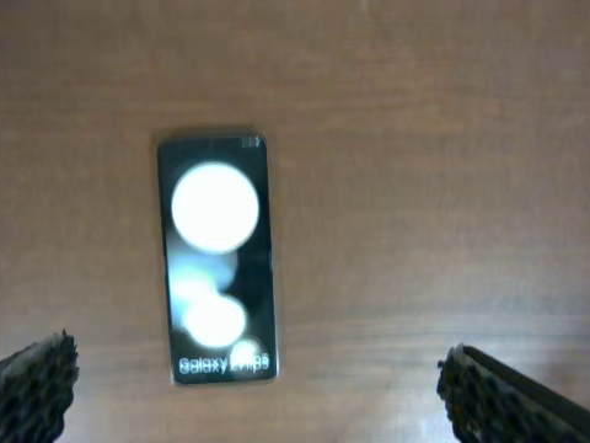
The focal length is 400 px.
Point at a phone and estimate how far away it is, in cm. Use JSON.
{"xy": [210, 164], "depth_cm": 26.1}
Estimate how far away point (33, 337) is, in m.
0.269
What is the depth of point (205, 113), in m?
0.265
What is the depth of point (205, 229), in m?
0.262
